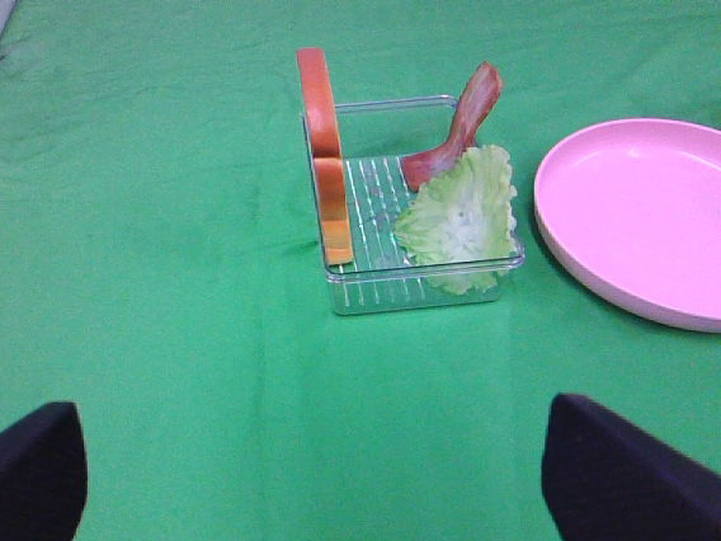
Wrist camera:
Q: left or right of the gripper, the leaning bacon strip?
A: right
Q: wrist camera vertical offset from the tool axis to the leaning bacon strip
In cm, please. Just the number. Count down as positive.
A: -0.6
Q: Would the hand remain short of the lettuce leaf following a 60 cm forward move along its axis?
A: No.
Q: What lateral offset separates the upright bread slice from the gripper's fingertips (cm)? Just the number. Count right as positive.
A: +1.0
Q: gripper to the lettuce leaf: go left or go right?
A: right
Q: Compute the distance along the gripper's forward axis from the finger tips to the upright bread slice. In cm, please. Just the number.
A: 29.7
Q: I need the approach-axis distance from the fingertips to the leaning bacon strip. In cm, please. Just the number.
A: 40.8
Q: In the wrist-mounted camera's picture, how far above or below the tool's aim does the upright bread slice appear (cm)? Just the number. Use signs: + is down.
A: -0.5
